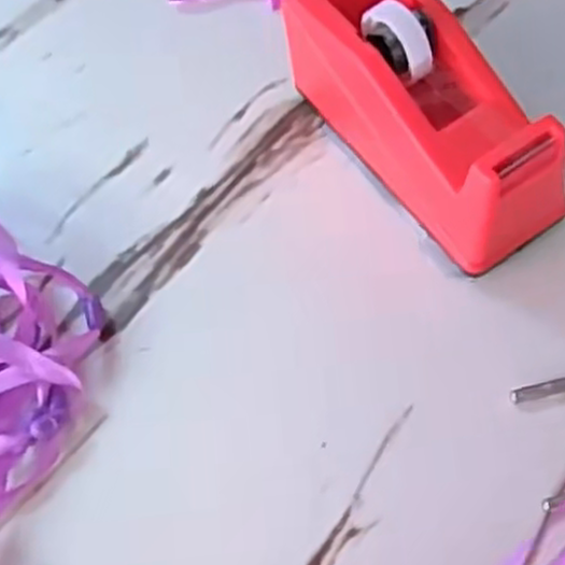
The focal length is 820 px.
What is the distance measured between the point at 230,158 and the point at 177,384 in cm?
12.4

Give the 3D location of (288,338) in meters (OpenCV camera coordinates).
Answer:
(0.003, 0.026, 0.380)

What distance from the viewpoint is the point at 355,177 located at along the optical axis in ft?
1.351

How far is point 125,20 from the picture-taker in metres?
0.486

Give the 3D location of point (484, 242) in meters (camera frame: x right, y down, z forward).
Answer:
(0.089, -0.018, 0.357)

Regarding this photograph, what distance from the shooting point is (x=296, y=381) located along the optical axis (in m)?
0.370

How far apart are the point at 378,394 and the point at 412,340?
31mm

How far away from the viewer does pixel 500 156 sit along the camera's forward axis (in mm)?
327

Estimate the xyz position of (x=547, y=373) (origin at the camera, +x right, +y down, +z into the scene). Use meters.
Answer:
(0.117, 0.040, 0.351)

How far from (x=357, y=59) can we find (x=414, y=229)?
0.272 ft

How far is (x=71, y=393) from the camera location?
37.7 centimetres

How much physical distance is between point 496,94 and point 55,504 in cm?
26.2

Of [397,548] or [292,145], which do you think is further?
[292,145]

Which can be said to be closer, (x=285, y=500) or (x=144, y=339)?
(x=285, y=500)

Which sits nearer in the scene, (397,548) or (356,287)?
(397,548)

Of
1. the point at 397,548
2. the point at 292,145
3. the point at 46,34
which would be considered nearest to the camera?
the point at 397,548

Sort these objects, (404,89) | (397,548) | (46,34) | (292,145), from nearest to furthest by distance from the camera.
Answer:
(397,548), (404,89), (292,145), (46,34)

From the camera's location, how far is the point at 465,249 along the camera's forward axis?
366 millimetres

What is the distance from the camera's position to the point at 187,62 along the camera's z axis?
0.465 metres

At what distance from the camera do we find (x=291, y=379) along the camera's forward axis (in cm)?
37.1

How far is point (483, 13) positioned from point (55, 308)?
0.281 meters

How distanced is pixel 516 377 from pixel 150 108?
9.39 inches

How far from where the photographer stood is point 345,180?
0.413 m
